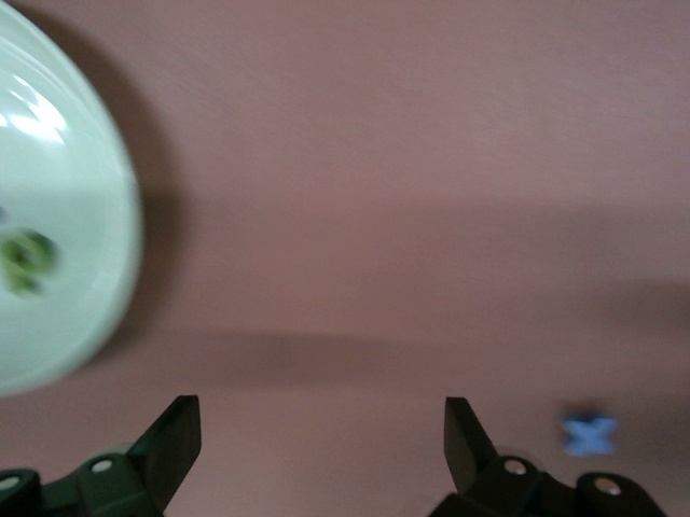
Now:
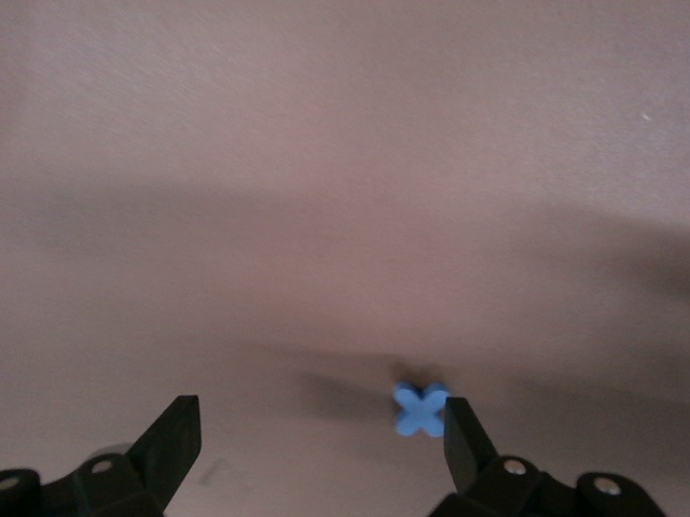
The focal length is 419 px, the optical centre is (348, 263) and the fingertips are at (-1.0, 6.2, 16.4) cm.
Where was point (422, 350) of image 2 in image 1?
[587, 389]
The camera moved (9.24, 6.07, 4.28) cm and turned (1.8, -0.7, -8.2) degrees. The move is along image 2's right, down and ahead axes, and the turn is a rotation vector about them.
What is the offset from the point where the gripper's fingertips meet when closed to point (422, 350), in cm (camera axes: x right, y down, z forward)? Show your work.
In image 1: (587, 389)
Lens distortion: small
Corrected for the turn = (587, 389) rotated by (-1.8, 0.7, 8.2) degrees = (575, 438)
Parallax in x = 575 - 422 = 153 px
Pixels from centre = 575 - 348 = 227 px
Depth = (focal length × move right - pixels from centre × move ahead) / parallax = (419 × 9.24 - 227 × 4.28) / 153 = (3871.56 - 971.56) / 153 = 2900 / 153 = 19.0 cm
Right of the camera = (x - centre x) × depth / focal length = (422 - 348) × 19.0 / 419 = 3.4 cm
Down from the camera = (y - centre y) × depth / focal length = (350 - 263) × 19.0 / 419 = 3.9 cm
From the fingertips = (right, down, depth) - fingertips = (3.4, 3.9, 19.0) - (-1.0, 6.2, 16.4) = (4.4, -2.3, 2.6) cm
If I closed now, would that point be between the fingertips? no
